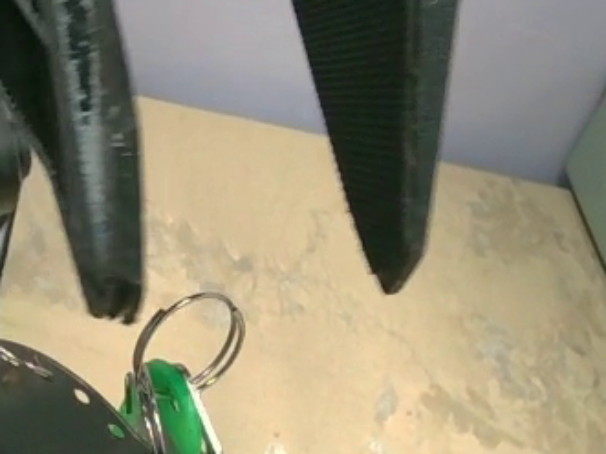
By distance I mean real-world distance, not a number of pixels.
The point at [154, 383] and the point at [337, 132] sit about 57 millimeters from each other.
Along the viewing axis, the point at [11, 246] lies beyond the point at [105, 123] by 411 millimeters.
From where the picture was taken, the point at [154, 383] is about 147 millimeters away.
Judging by eye, the point at [337, 132] is 138 millimeters from the camera.
